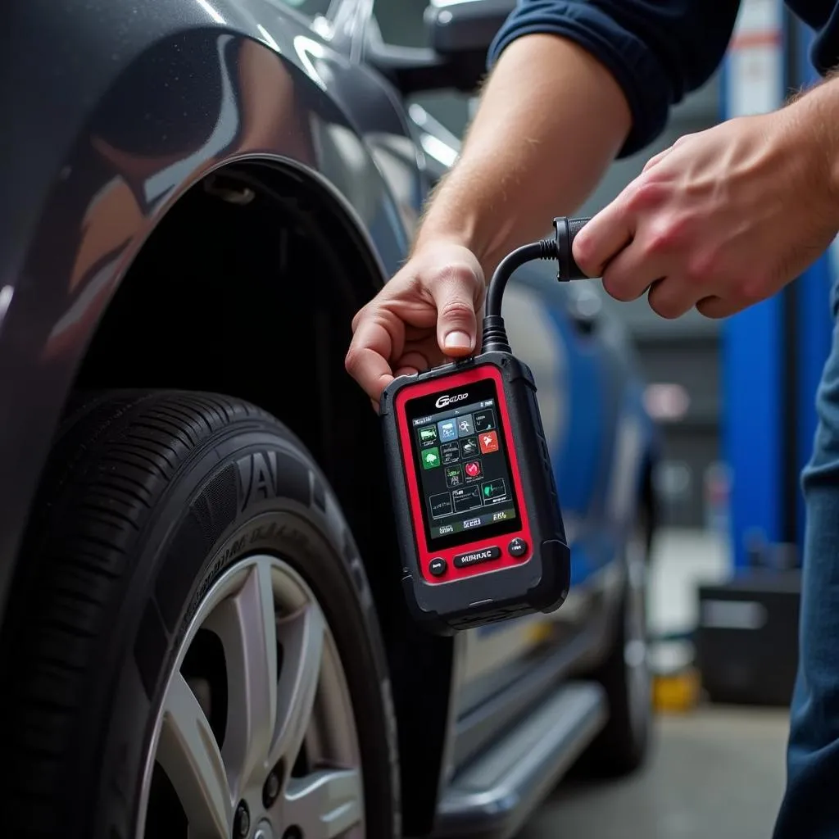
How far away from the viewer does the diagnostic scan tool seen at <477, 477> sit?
96.2 cm
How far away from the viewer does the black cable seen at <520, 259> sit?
97.8 cm
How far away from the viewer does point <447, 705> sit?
121.0 cm
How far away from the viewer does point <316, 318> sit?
117.0 cm
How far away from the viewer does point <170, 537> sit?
89.6 cm
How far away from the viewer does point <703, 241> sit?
89.2 cm
